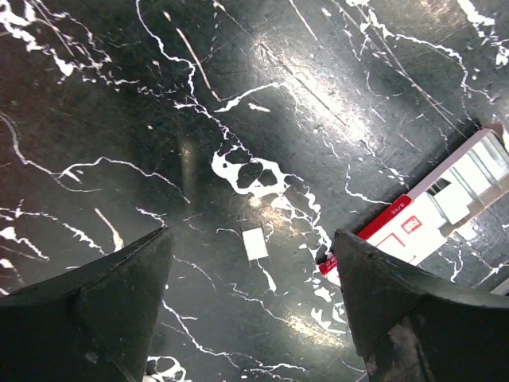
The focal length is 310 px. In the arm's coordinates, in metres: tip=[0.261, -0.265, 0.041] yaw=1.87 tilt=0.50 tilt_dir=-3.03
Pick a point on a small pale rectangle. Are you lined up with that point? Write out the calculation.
Small pale rectangle: at (253, 238)
Spot straight below the gripper: (247, 209)
Offset right in the image ~ 0.004 m
Offset up in the image ~ -0.020 m
Image right, in the arm's axes = (cos(yaw), sin(yaw)) = (cos(1.87), sin(1.87)) = (-0.295, 0.956)
Image up, in the arm's axes = (-sin(yaw), cos(yaw)) = (-0.956, -0.295)
Move = offset right * image right + offset up * image up = 0.004 * (-0.295, 0.956) + (-0.020) * (-0.956, -0.295) = (0.018, 0.010) m
New position = tip + move = (0.261, -0.265) + (0.018, 0.010) = (0.279, -0.255) m
Distance to move = sqrt(0.018**2 + 0.010**2) = 0.021 m
Lined up (within 0.02 m)? 0.021 >= 0.02, so no
